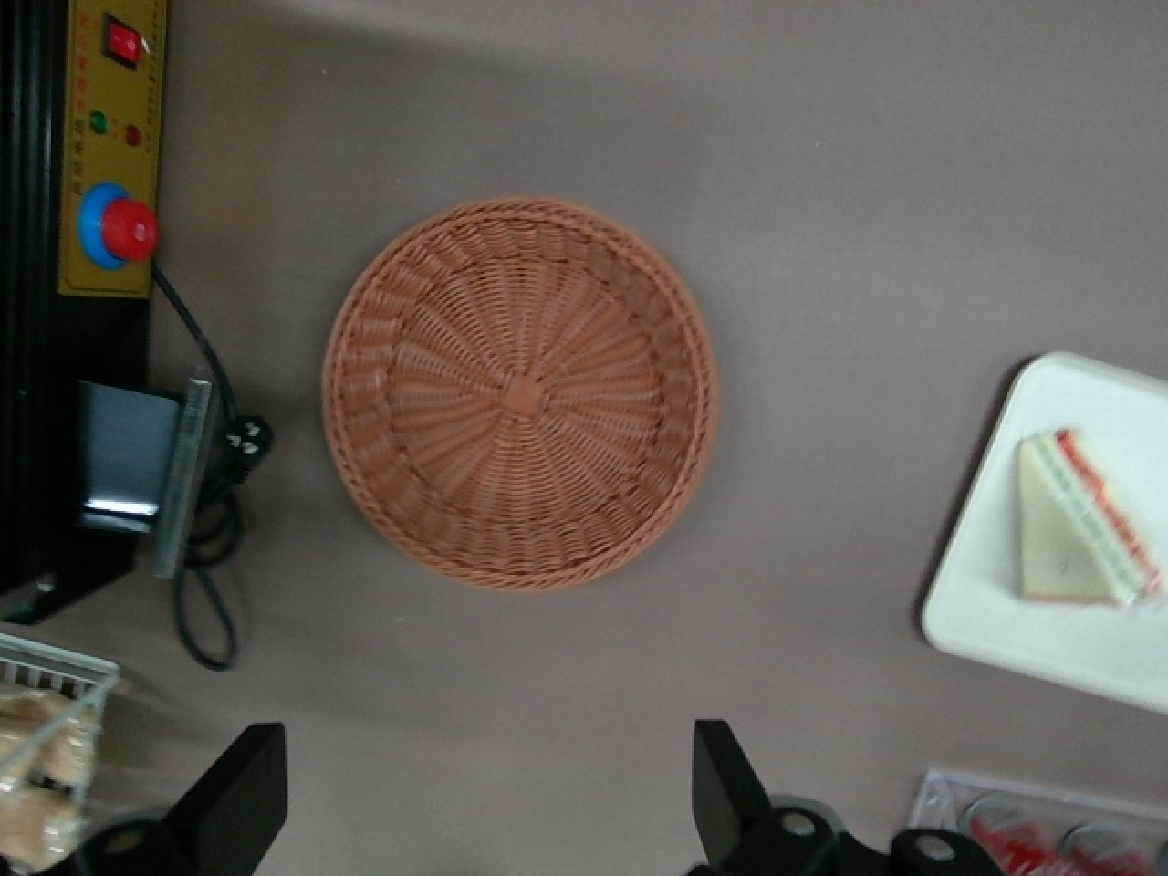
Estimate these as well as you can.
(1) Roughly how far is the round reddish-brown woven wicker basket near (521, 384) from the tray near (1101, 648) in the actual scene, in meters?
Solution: 0.56 meters
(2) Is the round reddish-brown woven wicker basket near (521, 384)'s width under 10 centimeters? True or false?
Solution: false
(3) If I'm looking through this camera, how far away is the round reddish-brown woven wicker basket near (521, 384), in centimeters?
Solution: 56 centimeters
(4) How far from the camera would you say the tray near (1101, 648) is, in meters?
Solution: 0.62 meters
